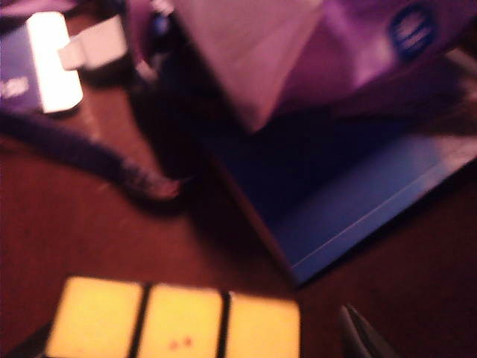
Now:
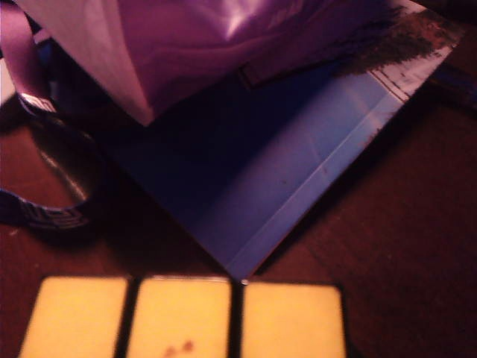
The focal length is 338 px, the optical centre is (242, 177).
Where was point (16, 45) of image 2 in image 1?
[138, 12]
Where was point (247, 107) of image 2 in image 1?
[330, 136]
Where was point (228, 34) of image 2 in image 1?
[357, 85]
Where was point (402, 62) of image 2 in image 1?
[461, 136]
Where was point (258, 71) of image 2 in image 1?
[344, 107]
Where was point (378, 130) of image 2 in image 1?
[430, 188]
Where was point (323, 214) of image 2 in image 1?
[371, 244]
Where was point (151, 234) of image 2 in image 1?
[228, 221]
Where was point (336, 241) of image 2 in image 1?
[378, 269]
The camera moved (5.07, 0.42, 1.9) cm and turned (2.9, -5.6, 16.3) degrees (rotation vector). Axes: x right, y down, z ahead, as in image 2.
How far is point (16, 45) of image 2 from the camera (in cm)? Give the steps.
Match in image 1: (138, 12)
Lens distortion: small
Without the rotation = (138, 12) rotated by (-2.9, 5.6, -16.3) degrees = (137, 66)
Disparity in x = 137 - 16 = 121 px
Pixels from centre = 137 - 242 = -105 px
Depth = (focal length * move right - pixels from centre * move ahead) / disparity = (338 * 5.07 - (-105) * 1.9) / 121 = (1713.66 - (-199.5)) / 121 = 1913.16 / 121 = 15.8 cm
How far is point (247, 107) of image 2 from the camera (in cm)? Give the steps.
Match in image 1: (330, 136)
Lens distortion: small
Without the rotation = (330, 136) rotated by (-2.9, 5.6, -16.3) degrees = (352, 124)
Disparity in x = 352 - 247 = 105 px
Pixels from centre = 352 - 242 = 110 px
Depth = (focal length * move right - pixels from centre * move ahead) / disparity = (338 * 5.07 - 110 * 1.9) / 105 = (1713.66 - 209) / 105 = 1504.66 / 105 = 14.3 cm
